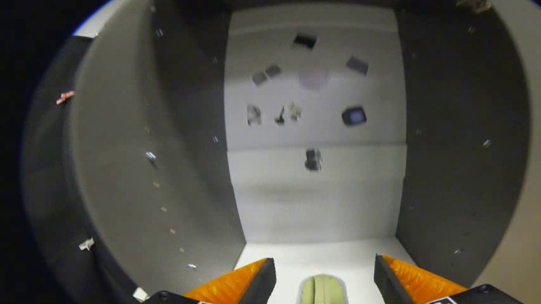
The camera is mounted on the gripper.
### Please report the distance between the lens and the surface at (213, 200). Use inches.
13.3 inches

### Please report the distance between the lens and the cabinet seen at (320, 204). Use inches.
15.3 inches

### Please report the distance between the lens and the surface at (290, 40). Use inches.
14.1 inches

